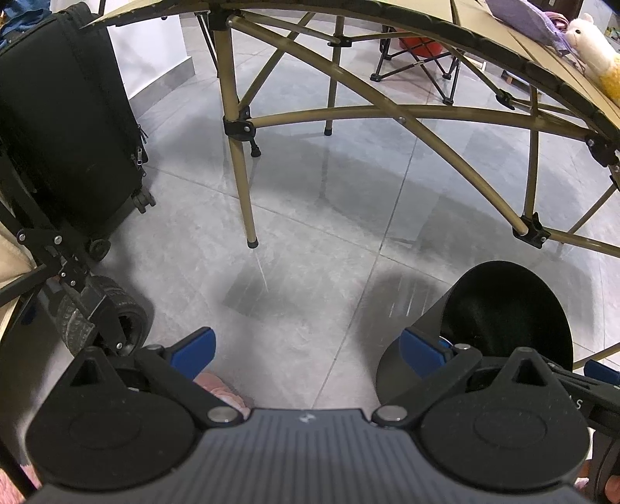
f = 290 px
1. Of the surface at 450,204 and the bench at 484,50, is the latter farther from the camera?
No
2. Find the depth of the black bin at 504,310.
354 millimeters
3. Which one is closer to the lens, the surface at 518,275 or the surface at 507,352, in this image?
The surface at 518,275
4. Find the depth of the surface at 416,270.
589 millimeters
